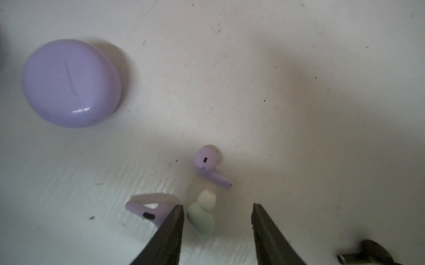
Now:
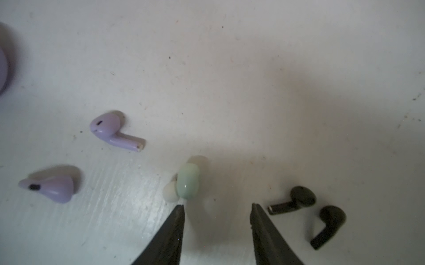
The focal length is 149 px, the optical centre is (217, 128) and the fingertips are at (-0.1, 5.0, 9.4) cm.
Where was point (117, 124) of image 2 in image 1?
[216, 160]
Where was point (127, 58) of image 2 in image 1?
[226, 96]
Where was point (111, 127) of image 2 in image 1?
[212, 164]
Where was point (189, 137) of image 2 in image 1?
[274, 178]
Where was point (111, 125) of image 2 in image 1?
[212, 163]
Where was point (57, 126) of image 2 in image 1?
[156, 152]
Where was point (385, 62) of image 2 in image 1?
out of view
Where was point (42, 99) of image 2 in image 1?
[145, 125]
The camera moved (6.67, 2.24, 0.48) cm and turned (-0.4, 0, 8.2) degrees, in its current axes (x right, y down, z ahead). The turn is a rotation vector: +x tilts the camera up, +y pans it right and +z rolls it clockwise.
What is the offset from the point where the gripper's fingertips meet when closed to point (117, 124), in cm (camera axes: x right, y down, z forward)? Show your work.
In image 1: (216, 160)
Lens distortion: small
Corrected for the turn = (216, 160) rotated by (0.4, 0, -8.2) degrees = (220, 159)
Disparity in x = 220 - 117 = 103 px
Pixels from centre = 220 - 217 = 3 px
Depth = (focal length × move right - pixels from centre × move ahead) / disparity = (149 × 6.67 - 3 × 0.48) / 103 = (993.83 - 1.44) / 103 = 992.39 / 103 = 9.6 cm
Right of the camera = (x - centre x) × depth / focal length = (117 - 217) × 9.6 / 149 = -6.4 cm
Down from the camera = (y - centre y) × depth / focal length = (124 - 128) × 9.6 / 149 = -0.3 cm
From the fingertips = (right, down, depth) - fingertips = (-6.4, -0.3, 9.6) - (-0.1, 5.0, 9.4) = (-6.3, -5.3, 0.2) cm
Between the fingers? no
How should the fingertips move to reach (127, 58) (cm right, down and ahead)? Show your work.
In image 1: (226, 96)
Lens distortion: small
Corrected for the turn = (226, 96) rotated by (0.4, 0, -8.2) degrees = (221, 94)
Disparity in x = 221 - 127 = 94 px
Pixels from centre = 221 - 217 = 4 px
Depth = (focal length × move right - pixels from centre × move ahead) / disparity = (149 × 6.67 - 4 × 0.48) / 94 = (993.83 - 1.92) / 94 = 991.91 / 94 = 10.6 cm
Right of the camera ≈ -6.5 cm
Down from the camera ≈ -4.7 cm
From the fingertips = (right, down, depth) - fingertips = (-6.5, -4.7, 10.6) - (-0.1, 5.0, 9.4) = (-6.4, -9.7, 1.2) cm
Between the fingers? no
